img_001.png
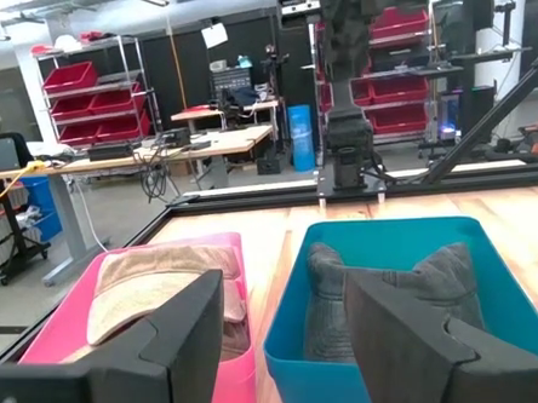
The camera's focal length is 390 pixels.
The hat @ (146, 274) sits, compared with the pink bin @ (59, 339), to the right in the photo.
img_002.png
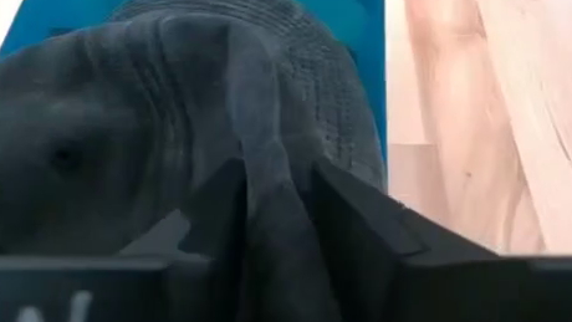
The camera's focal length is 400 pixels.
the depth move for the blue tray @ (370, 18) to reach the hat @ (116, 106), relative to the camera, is closer
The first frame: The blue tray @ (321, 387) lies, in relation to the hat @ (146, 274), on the right side of it in the image.
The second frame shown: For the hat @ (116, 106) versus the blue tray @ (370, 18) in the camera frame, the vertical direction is down.
